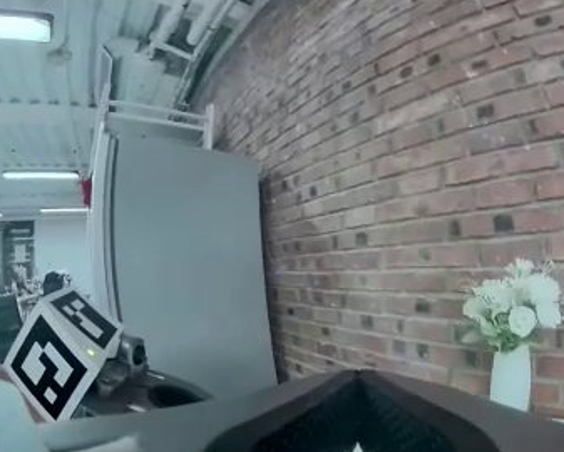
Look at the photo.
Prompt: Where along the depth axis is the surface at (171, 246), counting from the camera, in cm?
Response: 79.6

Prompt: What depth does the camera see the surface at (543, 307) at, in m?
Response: 0.208

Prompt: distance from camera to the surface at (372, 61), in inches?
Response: 25.6

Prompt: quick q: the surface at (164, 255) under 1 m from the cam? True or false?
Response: True.

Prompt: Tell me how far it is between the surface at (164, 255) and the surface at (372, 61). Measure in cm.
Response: 83.3

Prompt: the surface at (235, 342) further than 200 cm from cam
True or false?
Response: False.

